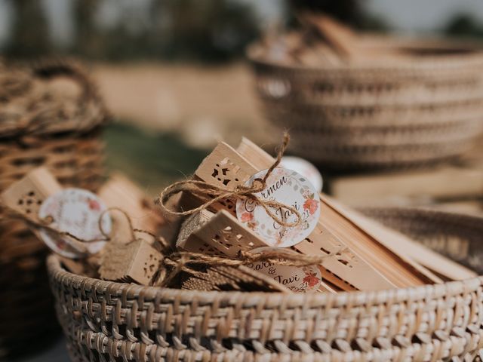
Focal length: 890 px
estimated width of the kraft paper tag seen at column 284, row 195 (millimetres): 42
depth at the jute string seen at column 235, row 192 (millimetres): 467
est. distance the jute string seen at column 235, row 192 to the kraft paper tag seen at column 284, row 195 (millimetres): 27
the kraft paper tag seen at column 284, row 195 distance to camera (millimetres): 474
